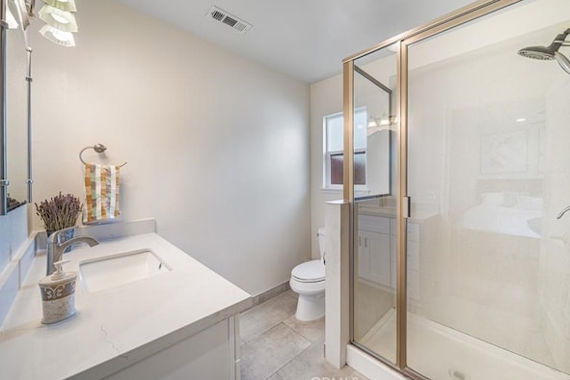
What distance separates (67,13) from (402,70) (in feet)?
5.82

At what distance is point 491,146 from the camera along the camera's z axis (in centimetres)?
164

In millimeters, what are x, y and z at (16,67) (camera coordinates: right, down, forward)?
(-1104, -510, 984)

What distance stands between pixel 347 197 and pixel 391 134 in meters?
0.64

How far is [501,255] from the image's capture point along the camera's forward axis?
1.62 metres

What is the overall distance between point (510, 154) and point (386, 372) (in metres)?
1.66

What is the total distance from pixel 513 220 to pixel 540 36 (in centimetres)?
120

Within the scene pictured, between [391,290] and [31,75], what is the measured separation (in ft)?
8.64

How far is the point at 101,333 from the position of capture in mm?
664

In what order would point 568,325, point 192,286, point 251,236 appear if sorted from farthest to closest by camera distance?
point 251,236 → point 568,325 → point 192,286

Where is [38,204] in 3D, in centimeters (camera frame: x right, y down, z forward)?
(-140, 8, 137)

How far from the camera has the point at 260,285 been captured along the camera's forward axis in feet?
8.07

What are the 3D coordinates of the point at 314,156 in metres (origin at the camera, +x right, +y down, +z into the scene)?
(0.39, -0.43, 2.92)

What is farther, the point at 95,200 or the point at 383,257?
the point at 383,257

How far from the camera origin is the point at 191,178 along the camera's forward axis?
77.2 inches

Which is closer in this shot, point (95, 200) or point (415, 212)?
point (95, 200)

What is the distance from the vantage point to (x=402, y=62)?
4.66 ft

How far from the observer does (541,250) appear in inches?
57.3

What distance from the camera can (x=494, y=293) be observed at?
1648 millimetres

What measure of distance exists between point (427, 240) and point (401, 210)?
68 cm

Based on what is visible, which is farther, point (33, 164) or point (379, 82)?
point (379, 82)

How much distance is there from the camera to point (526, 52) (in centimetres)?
123

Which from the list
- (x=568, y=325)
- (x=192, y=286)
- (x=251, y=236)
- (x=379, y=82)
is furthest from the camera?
(x=251, y=236)
